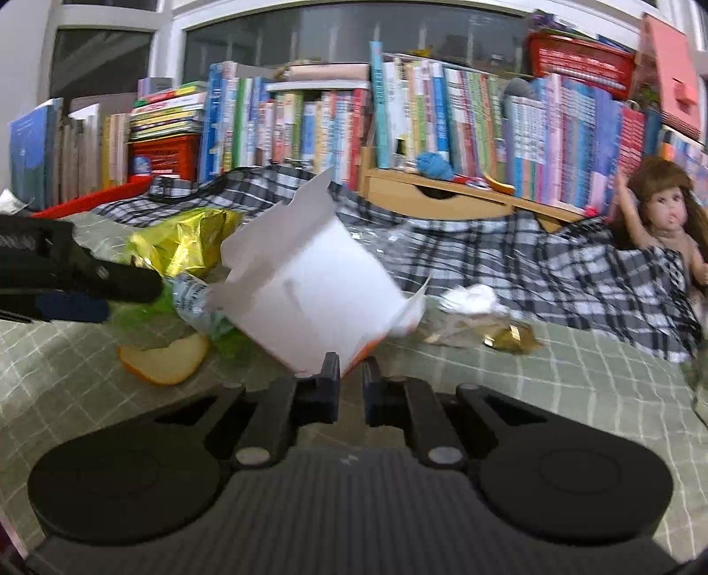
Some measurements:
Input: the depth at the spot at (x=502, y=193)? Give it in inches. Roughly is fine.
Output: It's about 19in away.
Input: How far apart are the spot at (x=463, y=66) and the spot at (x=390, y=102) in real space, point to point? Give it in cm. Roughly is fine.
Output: About 16cm apart.
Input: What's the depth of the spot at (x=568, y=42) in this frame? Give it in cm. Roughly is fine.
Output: It's 36cm away.
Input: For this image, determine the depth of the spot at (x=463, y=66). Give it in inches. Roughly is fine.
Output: It's 19in away.
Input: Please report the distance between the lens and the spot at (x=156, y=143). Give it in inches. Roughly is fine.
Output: Roughly 24in from the viewpoint.
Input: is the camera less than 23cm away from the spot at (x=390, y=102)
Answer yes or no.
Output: No
